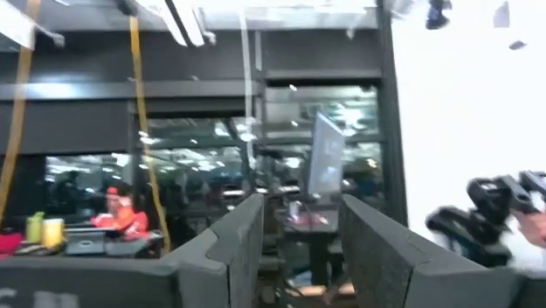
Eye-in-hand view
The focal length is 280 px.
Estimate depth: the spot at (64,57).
approximately 3.23m

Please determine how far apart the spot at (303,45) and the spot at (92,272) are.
approximately 3.47m

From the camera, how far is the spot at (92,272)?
approximately 0.04m

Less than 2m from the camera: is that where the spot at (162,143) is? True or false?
false

